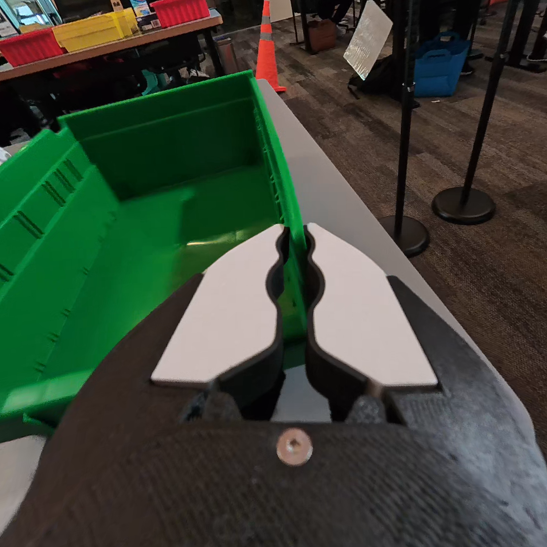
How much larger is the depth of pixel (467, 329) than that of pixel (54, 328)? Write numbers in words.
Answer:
two feet
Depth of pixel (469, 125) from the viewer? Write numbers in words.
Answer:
five feet
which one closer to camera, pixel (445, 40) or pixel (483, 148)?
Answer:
pixel (483, 148)
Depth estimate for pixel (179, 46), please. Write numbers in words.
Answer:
five feet
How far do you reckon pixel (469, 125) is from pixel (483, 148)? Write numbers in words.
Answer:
one foot
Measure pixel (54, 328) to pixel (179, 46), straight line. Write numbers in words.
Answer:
six feet
